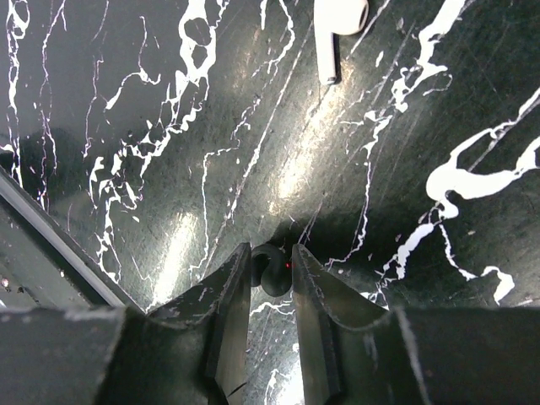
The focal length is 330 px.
Question: With a tolerance of 2 in, is the gripper pointed at the white earbud near [337, 21]? Return a boolean.
Answer: False

Question: How far are the fingers' ends from the small black earbud near [275, 270] (inches)?
Answer: 0.4

Question: What's the approach distance from the fingertips to the white earbud near [337, 21] (inches)?
Answer: 1.5

